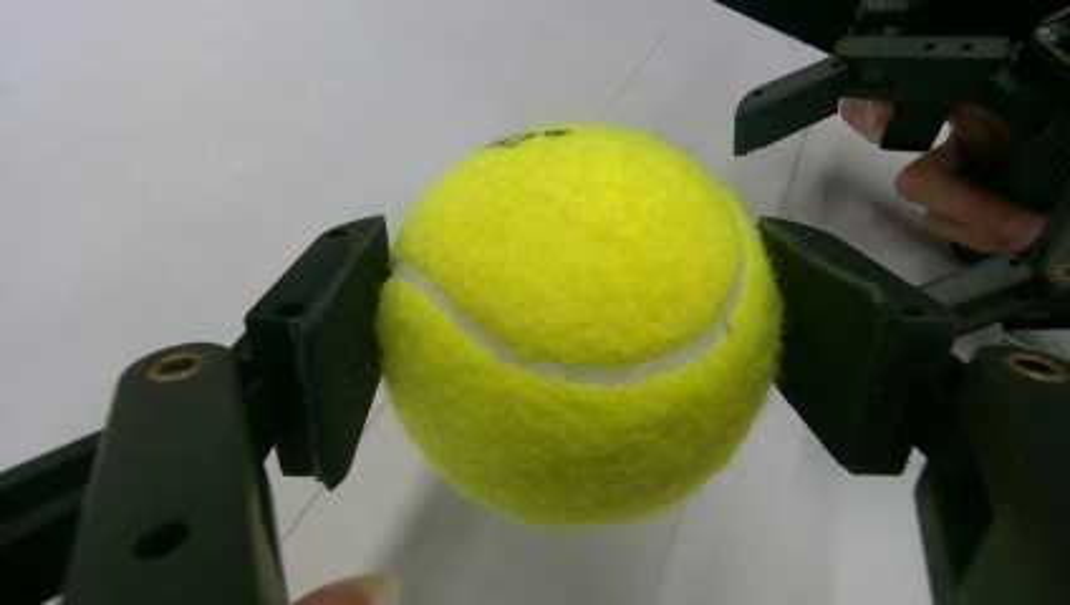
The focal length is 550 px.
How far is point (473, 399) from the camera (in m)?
0.065
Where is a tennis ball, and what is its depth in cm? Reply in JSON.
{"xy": [576, 321], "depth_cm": 6.2}
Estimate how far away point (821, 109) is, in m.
0.198
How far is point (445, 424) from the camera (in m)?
0.069
